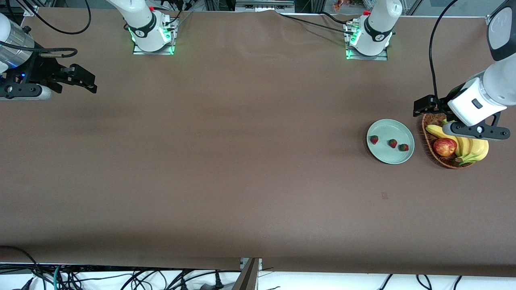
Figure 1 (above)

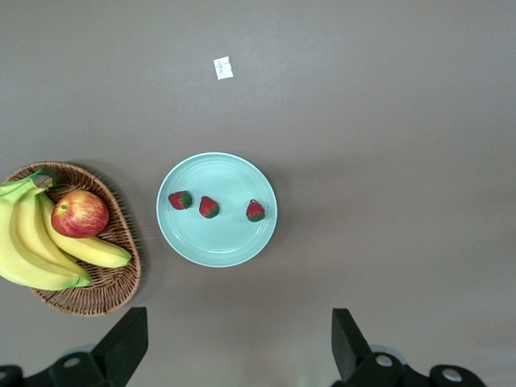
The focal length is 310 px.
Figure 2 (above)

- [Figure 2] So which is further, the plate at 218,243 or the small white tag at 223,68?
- I'd go with the plate.
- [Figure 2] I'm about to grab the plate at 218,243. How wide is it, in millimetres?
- I'd say 198 millimeters.
